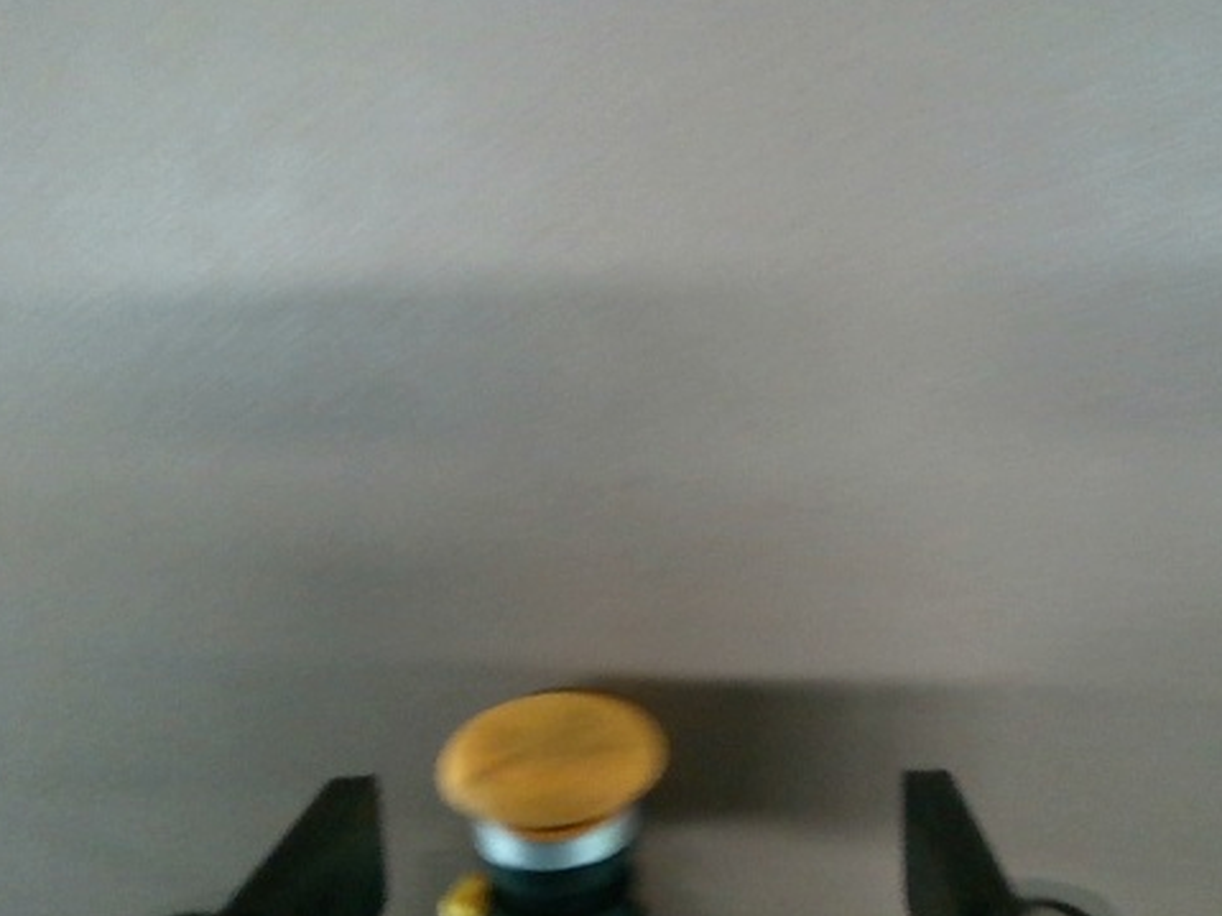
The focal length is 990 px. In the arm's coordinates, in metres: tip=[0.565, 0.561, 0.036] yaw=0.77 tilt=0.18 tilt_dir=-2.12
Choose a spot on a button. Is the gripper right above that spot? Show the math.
Button: pixel (549, 843)
Going straight down, the gripper lands at: (666, 744)
Error right in the picture ≈ -0.018 m
Error up in the picture ≈ -0.011 m
Picture right, in the arm's axes = (cos(yaw), sin(yaw)) = (cos(0.77), sin(0.77)) = (0.718, 0.696)
Picture up, in the arm's axes = (-sin(yaw), cos(yaw)) = (-0.696, 0.718)
Move = error right × picture right + error up × picture up = -0.018 × (0.718, 0.696) + (-0.011) × (-0.696, 0.718) = (-0.005, -0.020) m
New position = tip + move = (0.565, 0.561) + (-0.005, -0.020) = (0.560, 0.541) m
Length of the move = √((-0.005)² + (-0.020)²) = 0.021 m
Lined up (within 0.02 m)? 0.021 ≥ 0.02, so no
